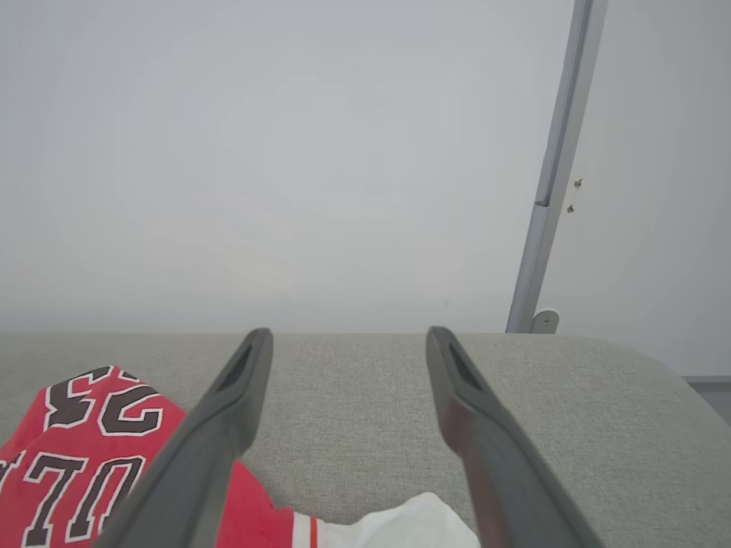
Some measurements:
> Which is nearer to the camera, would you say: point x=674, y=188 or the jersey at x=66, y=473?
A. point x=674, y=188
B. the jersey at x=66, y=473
B. the jersey at x=66, y=473
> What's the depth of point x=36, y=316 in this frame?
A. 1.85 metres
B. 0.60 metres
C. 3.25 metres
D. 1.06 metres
B. 0.60 metres
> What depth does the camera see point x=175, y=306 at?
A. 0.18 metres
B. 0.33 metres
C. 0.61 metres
C. 0.61 metres
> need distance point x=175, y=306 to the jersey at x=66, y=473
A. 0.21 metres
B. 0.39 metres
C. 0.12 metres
B. 0.39 metres
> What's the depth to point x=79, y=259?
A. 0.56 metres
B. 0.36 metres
A. 0.56 metres
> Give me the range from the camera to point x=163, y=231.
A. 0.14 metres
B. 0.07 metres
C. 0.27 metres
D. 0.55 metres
D. 0.55 metres
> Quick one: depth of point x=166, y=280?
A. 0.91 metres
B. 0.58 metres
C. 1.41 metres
B. 0.58 metres
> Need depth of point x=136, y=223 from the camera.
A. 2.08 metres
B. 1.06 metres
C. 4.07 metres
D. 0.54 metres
D. 0.54 metres
